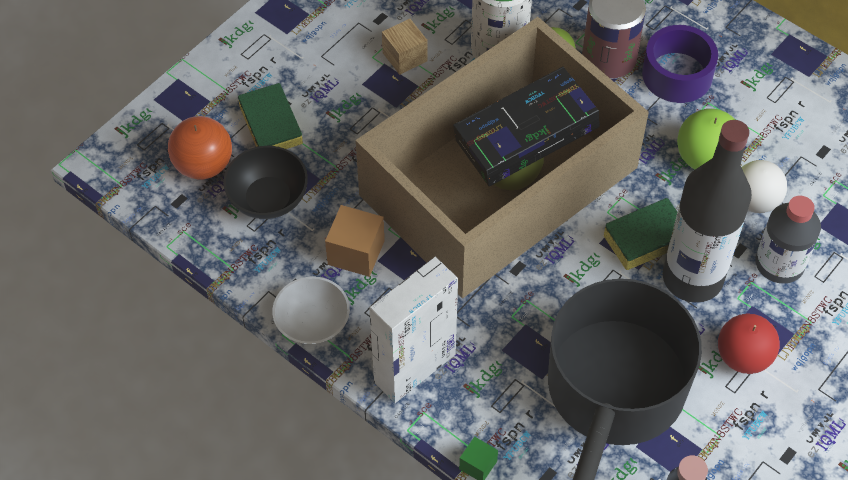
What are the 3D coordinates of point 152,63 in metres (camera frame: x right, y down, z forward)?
(-0.540, -0.351, 3.009)

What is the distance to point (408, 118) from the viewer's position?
185.7 cm

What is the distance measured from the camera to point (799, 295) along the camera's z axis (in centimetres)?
185.1

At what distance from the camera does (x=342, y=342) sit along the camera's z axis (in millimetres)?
1818

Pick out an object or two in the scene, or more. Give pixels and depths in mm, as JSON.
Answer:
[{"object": "bottle", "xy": [709, 220], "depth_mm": 1694}, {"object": "block", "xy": [355, 240], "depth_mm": 1830}]

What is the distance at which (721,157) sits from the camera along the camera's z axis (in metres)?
1.635

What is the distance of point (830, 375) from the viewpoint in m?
1.793

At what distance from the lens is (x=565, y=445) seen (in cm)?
174.6

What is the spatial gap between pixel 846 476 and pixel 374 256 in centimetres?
61.2

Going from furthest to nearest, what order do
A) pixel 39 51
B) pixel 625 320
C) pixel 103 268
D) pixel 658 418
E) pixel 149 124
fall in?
pixel 39 51 → pixel 103 268 → pixel 149 124 → pixel 625 320 → pixel 658 418

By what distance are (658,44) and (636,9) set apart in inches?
3.44

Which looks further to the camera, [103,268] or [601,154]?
[103,268]

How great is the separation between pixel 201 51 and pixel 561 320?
656 mm

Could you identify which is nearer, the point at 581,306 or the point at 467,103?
the point at 581,306

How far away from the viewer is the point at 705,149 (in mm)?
1892

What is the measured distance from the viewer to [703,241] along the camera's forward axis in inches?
68.17

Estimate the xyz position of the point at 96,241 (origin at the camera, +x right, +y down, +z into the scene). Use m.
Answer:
(-0.603, 0.003, 2.786)

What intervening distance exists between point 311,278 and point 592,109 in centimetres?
39.9
